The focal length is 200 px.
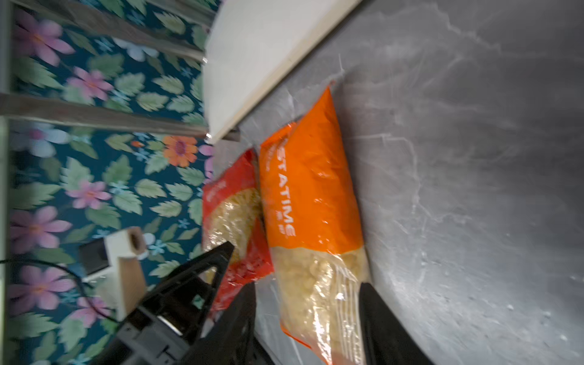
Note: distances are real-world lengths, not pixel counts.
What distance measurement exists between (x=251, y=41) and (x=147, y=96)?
463 mm

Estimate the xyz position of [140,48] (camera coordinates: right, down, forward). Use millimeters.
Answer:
(-446, -324, 550)

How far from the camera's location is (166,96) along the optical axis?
589 mm

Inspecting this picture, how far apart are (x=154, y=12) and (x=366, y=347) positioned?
820 millimetres

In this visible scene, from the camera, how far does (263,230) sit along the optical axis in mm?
326

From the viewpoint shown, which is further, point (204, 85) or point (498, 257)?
point (204, 85)

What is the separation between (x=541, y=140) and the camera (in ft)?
0.407

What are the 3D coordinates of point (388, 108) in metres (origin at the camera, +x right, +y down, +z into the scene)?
(0.080, -0.061, 0.197)

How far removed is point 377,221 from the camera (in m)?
0.205

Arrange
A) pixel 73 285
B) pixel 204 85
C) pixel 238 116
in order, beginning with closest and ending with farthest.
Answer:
pixel 238 116 < pixel 204 85 < pixel 73 285

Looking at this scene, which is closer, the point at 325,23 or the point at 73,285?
the point at 325,23

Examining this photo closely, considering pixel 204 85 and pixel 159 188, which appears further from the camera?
pixel 159 188

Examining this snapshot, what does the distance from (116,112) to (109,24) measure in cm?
14.7

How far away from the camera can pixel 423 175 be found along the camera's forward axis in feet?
0.569

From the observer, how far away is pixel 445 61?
6.38 inches

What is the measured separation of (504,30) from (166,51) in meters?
0.503

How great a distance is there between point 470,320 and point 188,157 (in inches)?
27.47

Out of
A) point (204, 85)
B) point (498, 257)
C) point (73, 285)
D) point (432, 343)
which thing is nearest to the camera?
point (498, 257)

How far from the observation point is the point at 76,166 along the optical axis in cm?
47.6

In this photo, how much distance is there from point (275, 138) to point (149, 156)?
1.553 feet

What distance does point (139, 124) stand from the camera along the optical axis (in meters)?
0.344

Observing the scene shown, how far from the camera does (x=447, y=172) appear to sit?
0.160m

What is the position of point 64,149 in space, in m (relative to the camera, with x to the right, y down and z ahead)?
(-0.550, -0.057, 0.464)
